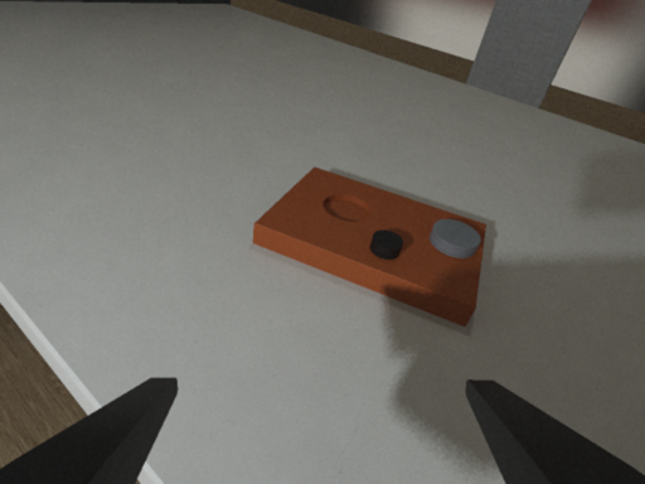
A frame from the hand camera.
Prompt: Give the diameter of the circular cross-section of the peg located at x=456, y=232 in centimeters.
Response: 3.4 cm

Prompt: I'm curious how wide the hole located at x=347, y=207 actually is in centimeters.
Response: 3.9 cm

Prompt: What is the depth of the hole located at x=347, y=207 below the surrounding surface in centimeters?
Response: 0.6 cm

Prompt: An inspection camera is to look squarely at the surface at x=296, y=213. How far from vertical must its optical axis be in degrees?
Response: 0°

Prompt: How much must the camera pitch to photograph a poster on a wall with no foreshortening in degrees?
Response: 37°

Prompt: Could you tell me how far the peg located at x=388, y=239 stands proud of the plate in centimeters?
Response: 0.9 cm

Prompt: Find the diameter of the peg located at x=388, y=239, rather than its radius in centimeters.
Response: 2.1 cm

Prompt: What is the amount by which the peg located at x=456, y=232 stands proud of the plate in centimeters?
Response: 1.0 cm

